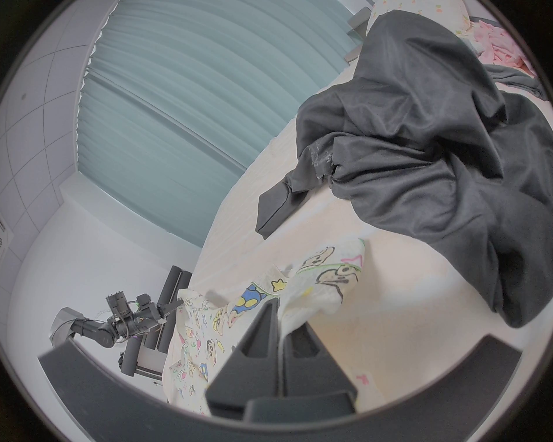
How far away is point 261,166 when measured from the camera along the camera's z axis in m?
0.74

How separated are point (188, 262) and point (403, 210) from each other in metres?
2.56

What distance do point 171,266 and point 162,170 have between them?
1.36 metres

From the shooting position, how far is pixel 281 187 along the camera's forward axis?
0.25 metres

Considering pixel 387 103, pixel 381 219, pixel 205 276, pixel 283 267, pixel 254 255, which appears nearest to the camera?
pixel 387 103

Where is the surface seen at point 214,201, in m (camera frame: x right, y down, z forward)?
(-0.736, -0.233, 1.713)

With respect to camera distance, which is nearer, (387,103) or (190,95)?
(387,103)

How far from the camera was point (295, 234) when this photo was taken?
9.31 inches

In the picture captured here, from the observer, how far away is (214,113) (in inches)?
41.79

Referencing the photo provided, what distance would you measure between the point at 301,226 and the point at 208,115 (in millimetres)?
1388

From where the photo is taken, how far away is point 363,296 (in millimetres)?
110

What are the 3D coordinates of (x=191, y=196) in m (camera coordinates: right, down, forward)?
(-1.032, -0.293, 1.663)

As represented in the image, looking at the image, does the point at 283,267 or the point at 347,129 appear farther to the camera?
the point at 283,267

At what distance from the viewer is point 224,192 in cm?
162.5

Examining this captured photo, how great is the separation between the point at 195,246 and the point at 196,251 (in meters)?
0.08

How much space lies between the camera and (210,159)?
4.459ft

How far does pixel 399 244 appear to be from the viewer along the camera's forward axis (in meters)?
0.11

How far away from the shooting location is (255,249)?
324 millimetres

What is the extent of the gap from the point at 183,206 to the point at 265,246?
189.9 centimetres

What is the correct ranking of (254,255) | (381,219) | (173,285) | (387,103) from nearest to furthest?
(387,103), (381,219), (254,255), (173,285)

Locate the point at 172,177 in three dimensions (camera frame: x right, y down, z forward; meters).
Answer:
(-1.184, -0.500, 1.465)

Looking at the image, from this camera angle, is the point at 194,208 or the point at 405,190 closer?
the point at 405,190

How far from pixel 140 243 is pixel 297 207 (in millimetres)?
2501
